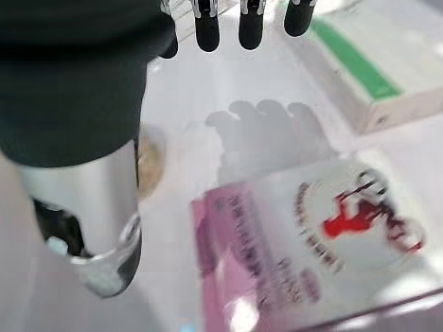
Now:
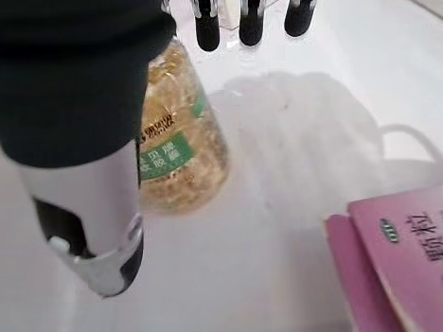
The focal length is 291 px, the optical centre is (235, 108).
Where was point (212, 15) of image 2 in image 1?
on the gripper
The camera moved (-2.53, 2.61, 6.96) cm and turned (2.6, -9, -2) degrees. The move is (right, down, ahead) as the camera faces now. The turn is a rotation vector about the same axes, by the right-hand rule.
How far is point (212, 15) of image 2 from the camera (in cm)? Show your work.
In image 1: it moves with the camera, so can't triangulate
Depth ~ 12.4 cm
